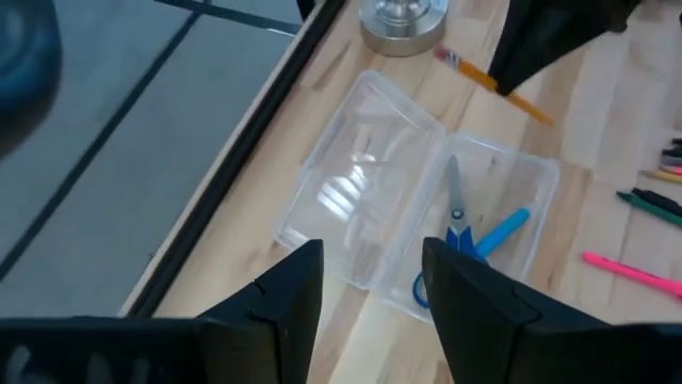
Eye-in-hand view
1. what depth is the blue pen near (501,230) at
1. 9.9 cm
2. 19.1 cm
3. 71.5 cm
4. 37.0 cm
4
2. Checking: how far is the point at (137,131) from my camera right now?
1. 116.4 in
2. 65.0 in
2
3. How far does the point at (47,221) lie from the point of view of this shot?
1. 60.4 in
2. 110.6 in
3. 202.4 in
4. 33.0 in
1
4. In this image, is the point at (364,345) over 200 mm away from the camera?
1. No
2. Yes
2
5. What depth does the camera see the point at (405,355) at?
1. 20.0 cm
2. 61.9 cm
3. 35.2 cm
3
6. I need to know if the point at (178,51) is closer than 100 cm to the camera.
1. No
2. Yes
1
